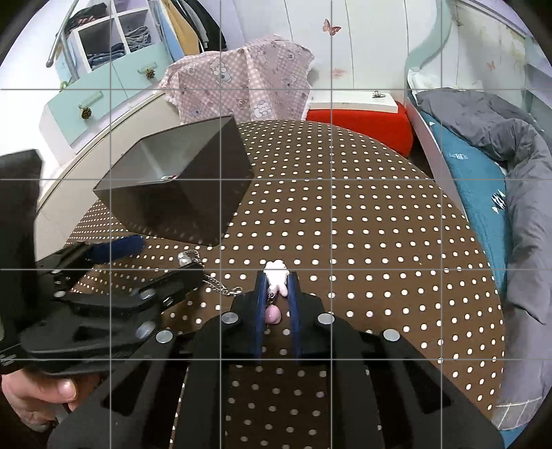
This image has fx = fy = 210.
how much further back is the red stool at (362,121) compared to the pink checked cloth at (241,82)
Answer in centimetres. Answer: 32.4
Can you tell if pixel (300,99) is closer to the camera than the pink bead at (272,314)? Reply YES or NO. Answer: NO.
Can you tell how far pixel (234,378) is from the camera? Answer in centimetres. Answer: 9.9
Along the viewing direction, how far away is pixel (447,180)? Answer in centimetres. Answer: 58.9
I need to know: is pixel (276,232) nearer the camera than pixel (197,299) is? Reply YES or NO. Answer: NO.
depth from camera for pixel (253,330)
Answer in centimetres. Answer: 7.2
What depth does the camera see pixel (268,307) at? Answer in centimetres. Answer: 12.0
